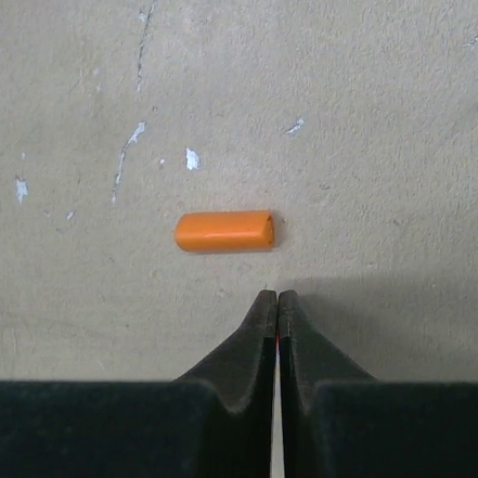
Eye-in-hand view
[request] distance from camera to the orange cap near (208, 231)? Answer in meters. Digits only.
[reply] 0.150
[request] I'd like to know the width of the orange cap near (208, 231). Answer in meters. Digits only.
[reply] 0.012
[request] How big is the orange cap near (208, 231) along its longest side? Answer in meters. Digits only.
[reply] 0.033
